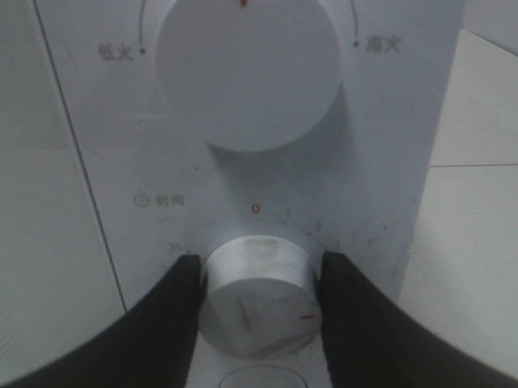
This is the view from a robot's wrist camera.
Does the small silver knob at (257, 300) have a width larger than 2 inches? Yes or no?
no
If I'm looking through this camera, how far away is the large white knob at (247, 73)?
3.2 inches
